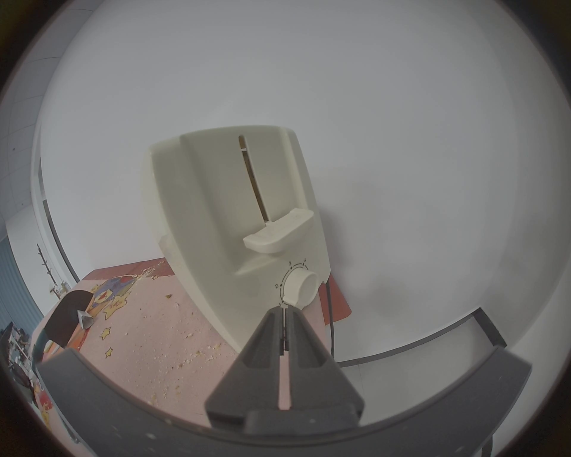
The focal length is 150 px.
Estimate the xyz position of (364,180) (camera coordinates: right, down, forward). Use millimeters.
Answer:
(142, -87, 255)

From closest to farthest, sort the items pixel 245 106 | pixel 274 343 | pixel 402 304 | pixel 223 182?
pixel 274 343, pixel 223 182, pixel 245 106, pixel 402 304

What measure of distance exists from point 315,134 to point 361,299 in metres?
0.406

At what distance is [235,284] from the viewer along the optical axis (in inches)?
3.37

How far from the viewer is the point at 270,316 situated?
77mm

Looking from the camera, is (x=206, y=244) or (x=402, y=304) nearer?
(x=206, y=244)

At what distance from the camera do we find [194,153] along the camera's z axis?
68mm

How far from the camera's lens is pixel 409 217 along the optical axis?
268 mm

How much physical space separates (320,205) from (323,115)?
0.158 m

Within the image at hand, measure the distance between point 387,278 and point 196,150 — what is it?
439 millimetres

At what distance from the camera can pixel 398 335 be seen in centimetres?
44.7

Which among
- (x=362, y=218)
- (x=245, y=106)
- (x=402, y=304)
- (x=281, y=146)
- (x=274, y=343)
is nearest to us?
(x=274, y=343)

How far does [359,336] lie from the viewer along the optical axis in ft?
1.457

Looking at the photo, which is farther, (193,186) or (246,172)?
(246,172)

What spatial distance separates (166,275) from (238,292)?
29.1cm

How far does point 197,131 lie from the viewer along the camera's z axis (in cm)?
6.7

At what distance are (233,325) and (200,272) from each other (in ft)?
0.150

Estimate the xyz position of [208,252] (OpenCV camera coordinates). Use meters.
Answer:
(-0.039, 0.012, 0.073)

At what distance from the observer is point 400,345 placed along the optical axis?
491 millimetres

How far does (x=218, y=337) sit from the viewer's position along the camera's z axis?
0.410ft

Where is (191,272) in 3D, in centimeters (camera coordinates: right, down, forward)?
(-4.5, 2.1, 6.5)

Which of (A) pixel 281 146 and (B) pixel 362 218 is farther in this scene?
(B) pixel 362 218

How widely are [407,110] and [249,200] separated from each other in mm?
323
